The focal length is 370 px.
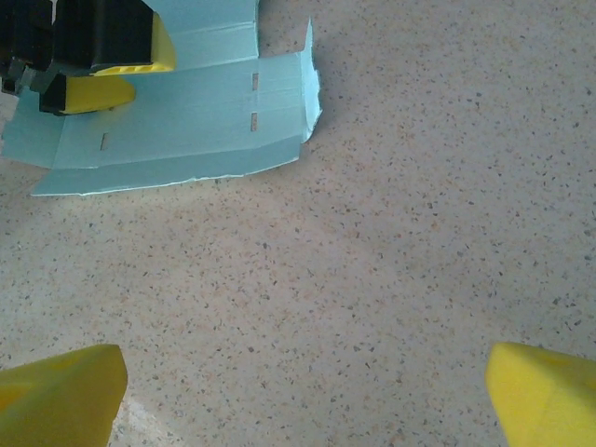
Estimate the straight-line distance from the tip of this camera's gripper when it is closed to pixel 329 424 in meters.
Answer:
0.158

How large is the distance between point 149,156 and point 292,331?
0.200 meters

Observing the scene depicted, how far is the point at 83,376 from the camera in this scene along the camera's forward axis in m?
0.078

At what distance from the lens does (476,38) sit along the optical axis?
12.17 inches

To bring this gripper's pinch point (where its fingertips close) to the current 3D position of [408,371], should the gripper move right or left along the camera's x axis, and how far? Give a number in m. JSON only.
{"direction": "right", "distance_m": 0.067}

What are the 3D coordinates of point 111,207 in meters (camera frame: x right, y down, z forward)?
(-0.161, -0.017, 0.310)

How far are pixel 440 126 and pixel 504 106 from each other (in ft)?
0.167

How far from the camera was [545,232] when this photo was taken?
9.57 inches

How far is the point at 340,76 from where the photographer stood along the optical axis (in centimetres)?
31.8

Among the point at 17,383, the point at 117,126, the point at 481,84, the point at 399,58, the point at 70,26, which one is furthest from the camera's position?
the point at 117,126

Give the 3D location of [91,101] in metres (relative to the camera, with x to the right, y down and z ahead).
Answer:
(-0.187, -0.114, 0.325)

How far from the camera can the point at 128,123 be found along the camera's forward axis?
0.340 meters

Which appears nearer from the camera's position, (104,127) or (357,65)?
(357,65)

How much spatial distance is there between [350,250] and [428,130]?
0.116 m

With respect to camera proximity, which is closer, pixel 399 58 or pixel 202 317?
pixel 202 317

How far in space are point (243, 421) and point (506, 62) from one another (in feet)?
1.104

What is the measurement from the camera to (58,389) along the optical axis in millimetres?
71

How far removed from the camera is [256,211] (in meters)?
0.285

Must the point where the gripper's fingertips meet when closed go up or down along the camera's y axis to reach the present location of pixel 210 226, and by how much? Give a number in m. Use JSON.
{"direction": "up", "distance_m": 0.035}

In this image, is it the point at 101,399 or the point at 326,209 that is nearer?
the point at 101,399

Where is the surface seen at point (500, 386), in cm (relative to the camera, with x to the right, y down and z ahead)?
(4.9, 3.9, 8.8)

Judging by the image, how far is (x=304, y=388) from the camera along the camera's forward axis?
0.765 ft

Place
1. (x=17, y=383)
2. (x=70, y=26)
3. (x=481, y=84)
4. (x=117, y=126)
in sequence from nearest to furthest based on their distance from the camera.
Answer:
(x=17, y=383) → (x=70, y=26) → (x=481, y=84) → (x=117, y=126)

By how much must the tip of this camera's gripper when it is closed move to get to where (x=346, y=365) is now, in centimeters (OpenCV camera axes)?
(2.9, 5.4, 14.1)

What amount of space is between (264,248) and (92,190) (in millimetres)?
156

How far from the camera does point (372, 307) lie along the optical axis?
0.802 feet

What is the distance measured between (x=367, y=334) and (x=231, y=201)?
145mm
